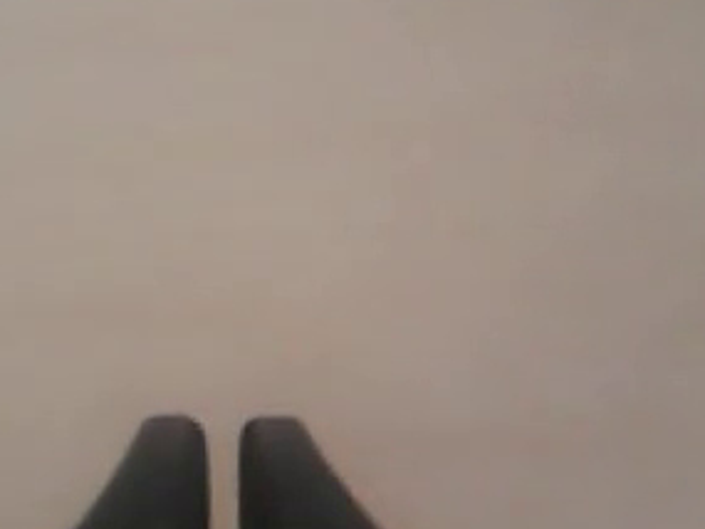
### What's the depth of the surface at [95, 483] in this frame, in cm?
35.1

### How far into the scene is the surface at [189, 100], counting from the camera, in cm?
53.1

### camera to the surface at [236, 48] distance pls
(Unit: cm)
56.7

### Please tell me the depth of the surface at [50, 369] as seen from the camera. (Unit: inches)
15.5

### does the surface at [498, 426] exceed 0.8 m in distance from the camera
no

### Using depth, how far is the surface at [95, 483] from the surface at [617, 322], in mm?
172

